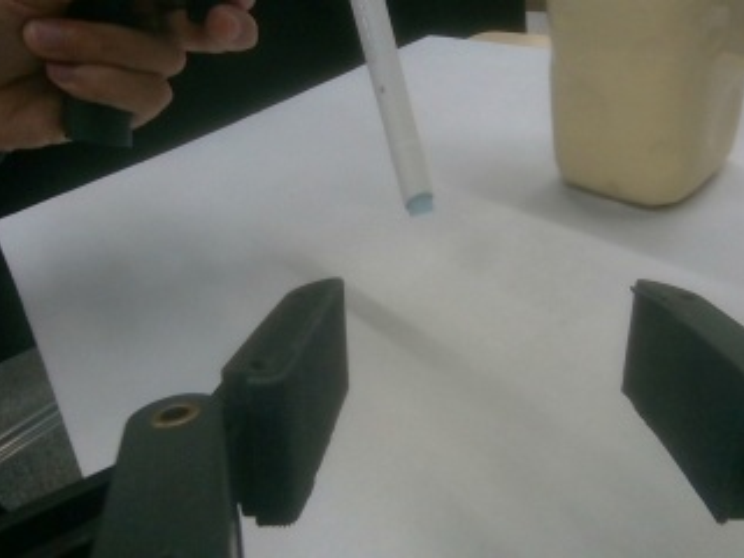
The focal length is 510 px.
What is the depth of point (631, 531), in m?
0.154
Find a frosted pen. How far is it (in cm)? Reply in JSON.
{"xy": [391, 117], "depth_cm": 19.2}
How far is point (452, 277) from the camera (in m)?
0.263
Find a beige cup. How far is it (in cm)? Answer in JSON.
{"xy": [652, 56], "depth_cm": 22.3}
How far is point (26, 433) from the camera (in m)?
1.180
